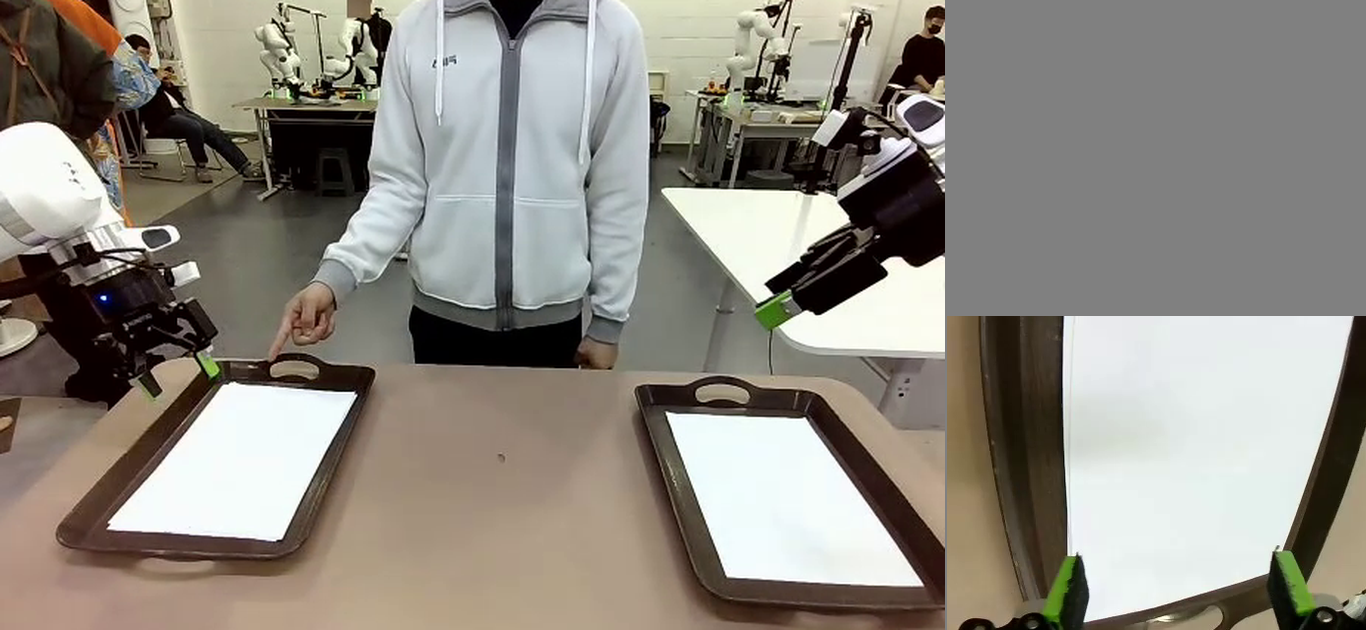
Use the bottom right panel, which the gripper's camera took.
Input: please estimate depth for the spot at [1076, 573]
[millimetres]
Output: 137 mm
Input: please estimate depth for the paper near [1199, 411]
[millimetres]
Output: 230 mm
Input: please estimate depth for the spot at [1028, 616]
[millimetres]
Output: 103 mm
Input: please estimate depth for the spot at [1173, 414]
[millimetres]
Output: 224 mm
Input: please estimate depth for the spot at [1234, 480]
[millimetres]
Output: 274 mm
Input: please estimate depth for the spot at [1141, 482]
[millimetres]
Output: 240 mm
